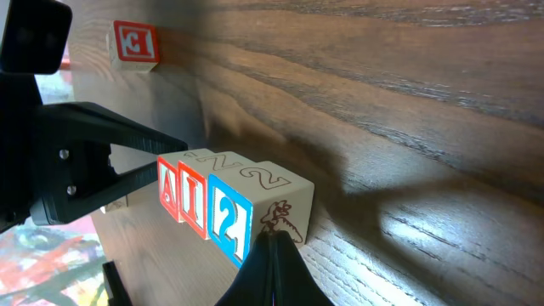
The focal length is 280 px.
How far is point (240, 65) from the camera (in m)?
0.13
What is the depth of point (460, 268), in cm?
7.1
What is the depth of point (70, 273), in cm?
110.8
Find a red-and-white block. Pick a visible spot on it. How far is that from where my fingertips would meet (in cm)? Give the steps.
Where the fingertips would meet: at (268, 253), depth ≈ 9.5 cm
Red-and-white block: at (131, 37), depth ≈ 20.2 cm
Ahead = object depth - fingertip depth = 20.2 - 9.5 = 10.7 cm
Right of the fingertips ≈ -10.2 cm
Down from the fingertips ≈ -11.9 cm
Straight-line distance = √(ahead² + right² + down²) = √(10.7² + (-10.2)² + (-11.9)²) = 19.0 cm
